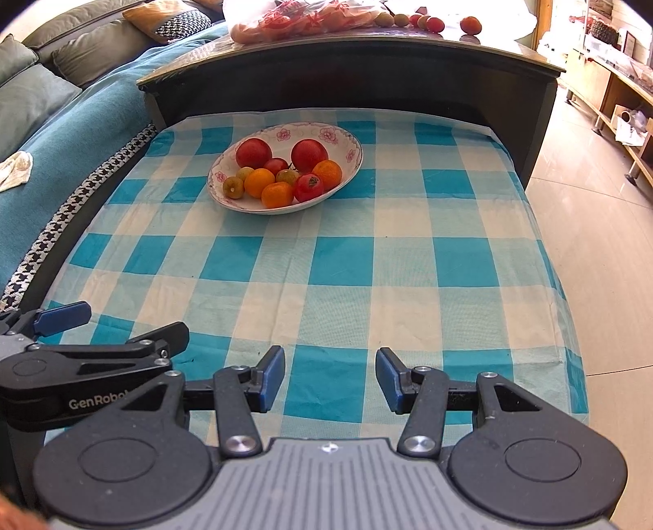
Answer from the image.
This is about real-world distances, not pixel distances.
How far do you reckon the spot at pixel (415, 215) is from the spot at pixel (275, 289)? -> ~15.8 cm
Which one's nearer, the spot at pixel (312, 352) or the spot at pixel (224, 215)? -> the spot at pixel (312, 352)
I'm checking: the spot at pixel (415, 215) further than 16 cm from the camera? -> yes
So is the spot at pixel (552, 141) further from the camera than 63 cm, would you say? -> yes
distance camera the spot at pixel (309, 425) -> ~19.7 cm
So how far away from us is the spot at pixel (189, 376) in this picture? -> ~22.4 cm
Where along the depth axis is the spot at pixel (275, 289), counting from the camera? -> ~26.7 cm
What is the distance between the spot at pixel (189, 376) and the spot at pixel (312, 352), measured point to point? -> ~10.6 cm
